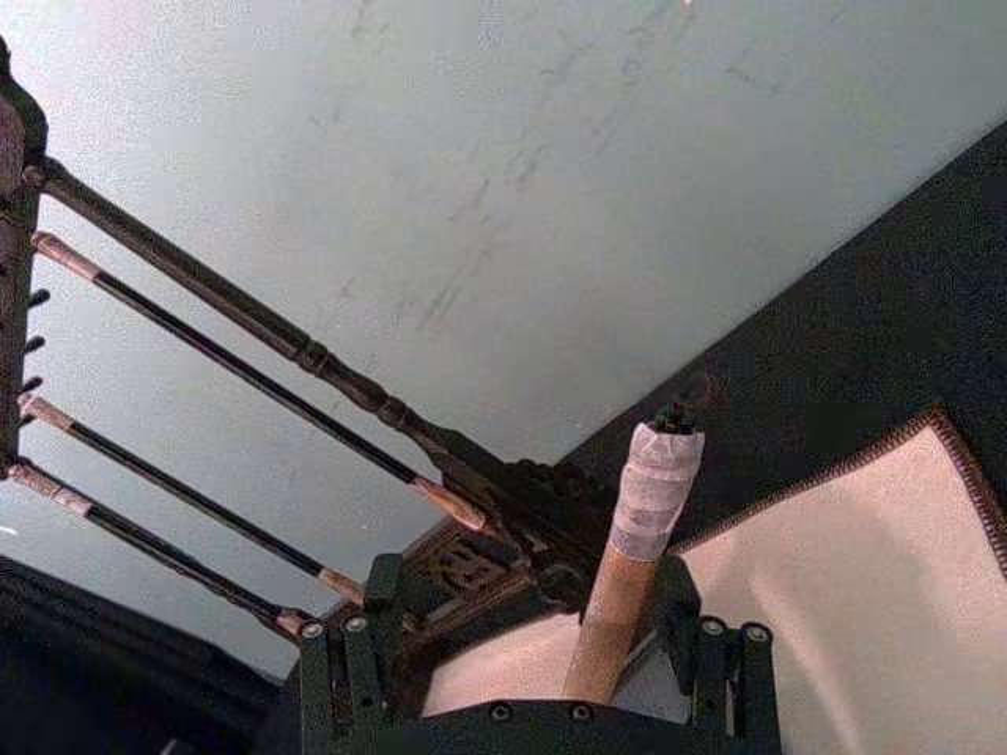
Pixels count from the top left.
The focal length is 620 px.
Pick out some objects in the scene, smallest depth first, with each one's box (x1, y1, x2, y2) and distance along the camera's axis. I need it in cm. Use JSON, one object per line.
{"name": "beige rug", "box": [426, 412, 1007, 753], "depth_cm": 21.3}
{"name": "black stick", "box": [6, 459, 312, 642], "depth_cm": 40.6}

